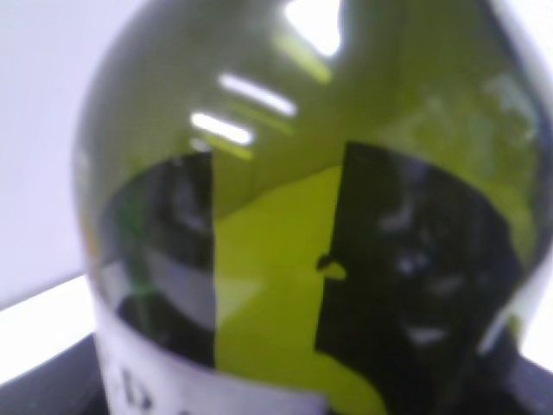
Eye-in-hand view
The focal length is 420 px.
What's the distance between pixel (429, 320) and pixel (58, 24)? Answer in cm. It comes to 30.4 cm.
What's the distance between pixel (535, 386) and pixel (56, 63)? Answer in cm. It comes to 32.7 cm.
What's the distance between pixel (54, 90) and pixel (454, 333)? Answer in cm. It comes to 31.2 cm.
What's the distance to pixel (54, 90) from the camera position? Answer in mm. I'd say 306 mm.
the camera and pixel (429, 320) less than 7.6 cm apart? nope
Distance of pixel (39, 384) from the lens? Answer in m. It's about 0.068 m away.
